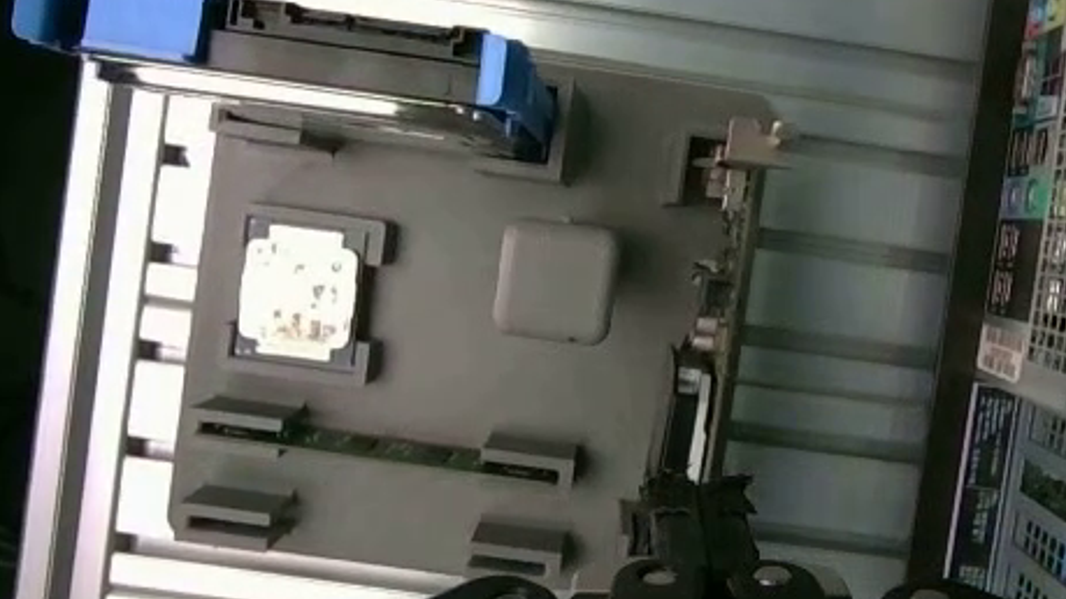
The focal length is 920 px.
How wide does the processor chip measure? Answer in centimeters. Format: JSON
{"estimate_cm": 4.5}
